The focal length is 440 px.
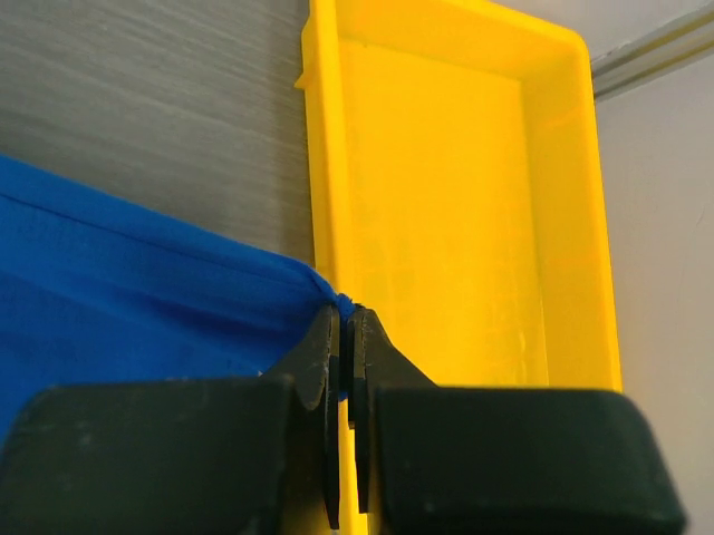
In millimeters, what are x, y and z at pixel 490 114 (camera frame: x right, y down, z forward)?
(117, -136, 386)

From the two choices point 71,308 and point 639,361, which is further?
point 639,361

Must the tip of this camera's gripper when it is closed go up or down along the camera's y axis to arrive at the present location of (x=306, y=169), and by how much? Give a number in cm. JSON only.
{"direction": "up", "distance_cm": 8.4}

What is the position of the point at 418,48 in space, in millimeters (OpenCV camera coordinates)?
(47, -171, 340)

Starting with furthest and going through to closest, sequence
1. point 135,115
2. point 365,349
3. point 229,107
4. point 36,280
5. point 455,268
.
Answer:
1. point 455,268
2. point 229,107
3. point 135,115
4. point 36,280
5. point 365,349

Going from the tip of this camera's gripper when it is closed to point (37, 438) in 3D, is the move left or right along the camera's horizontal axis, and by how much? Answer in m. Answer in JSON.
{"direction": "left", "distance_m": 0.021}

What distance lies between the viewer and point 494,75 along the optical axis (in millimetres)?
390

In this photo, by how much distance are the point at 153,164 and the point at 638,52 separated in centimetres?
43.7

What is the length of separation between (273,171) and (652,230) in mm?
329

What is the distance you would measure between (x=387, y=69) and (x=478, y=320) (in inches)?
8.32

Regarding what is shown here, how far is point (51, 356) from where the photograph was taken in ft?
0.71

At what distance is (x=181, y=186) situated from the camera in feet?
0.85

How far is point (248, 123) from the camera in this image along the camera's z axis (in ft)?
0.92

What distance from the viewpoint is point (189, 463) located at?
0.103 ft

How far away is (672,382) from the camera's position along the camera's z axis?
34.3 centimetres

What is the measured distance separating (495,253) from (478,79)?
0.15 m

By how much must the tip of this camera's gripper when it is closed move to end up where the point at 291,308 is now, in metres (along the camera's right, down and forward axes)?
(-0.024, -0.002, 0.023)

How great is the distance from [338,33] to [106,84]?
0.16m

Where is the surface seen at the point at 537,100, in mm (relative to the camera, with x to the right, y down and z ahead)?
(161, -150, 392)

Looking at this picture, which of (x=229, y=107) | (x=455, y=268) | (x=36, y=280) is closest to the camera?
(x=36, y=280)

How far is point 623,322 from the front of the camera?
386mm

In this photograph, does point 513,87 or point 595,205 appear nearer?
point 595,205

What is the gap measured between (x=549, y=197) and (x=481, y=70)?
127 mm

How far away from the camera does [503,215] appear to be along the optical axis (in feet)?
1.25

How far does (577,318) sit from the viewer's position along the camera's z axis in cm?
36.7

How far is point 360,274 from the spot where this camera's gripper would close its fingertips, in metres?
0.16

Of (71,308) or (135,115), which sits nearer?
(71,308)
